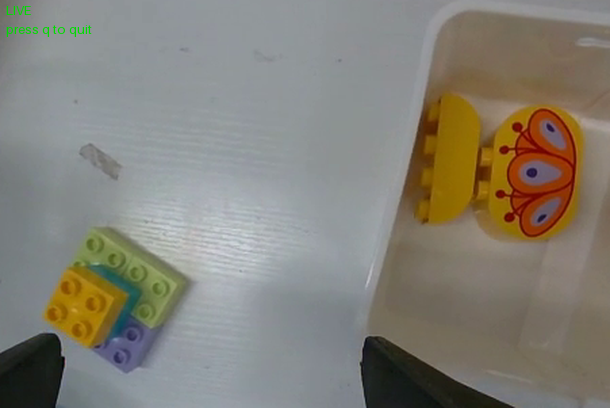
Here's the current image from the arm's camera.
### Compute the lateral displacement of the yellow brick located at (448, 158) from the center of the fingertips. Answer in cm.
11.0 cm to the right

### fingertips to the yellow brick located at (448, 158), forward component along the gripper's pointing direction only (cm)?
12.8 cm

